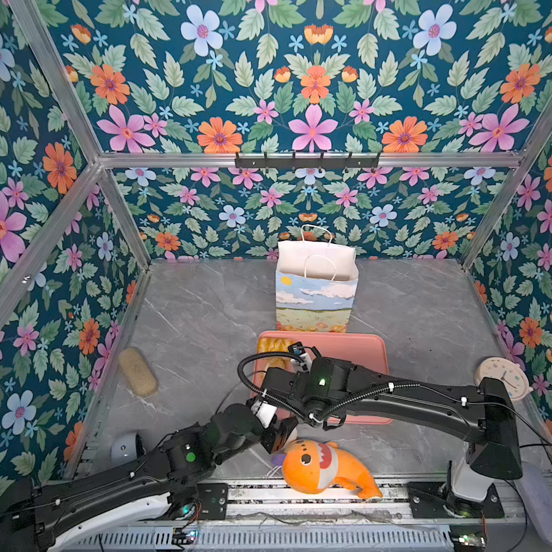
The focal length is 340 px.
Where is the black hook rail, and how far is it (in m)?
(240, 163), 0.936 m
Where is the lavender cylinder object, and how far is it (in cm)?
(550, 520), 70.3 cm
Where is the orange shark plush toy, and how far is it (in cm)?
(308, 466), 71.8 cm
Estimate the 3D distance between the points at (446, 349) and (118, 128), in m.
1.109
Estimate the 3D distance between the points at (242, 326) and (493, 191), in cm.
88.6
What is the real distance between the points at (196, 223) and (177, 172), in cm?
18.9
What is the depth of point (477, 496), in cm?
61.2
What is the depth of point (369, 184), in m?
1.035
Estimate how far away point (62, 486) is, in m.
0.484
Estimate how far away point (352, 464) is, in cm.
76.5
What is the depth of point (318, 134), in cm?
90.9
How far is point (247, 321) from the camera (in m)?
1.071
